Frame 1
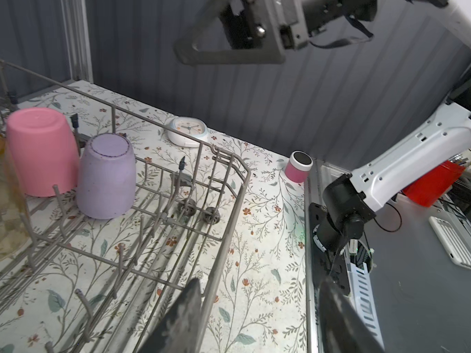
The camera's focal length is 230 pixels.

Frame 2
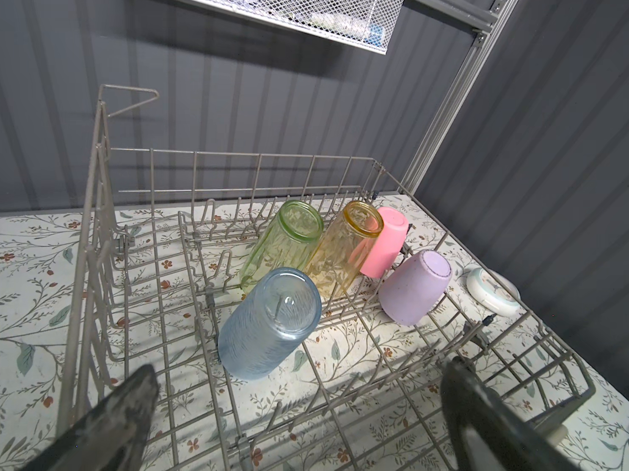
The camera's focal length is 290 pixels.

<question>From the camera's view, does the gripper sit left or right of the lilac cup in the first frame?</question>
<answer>Right.</answer>
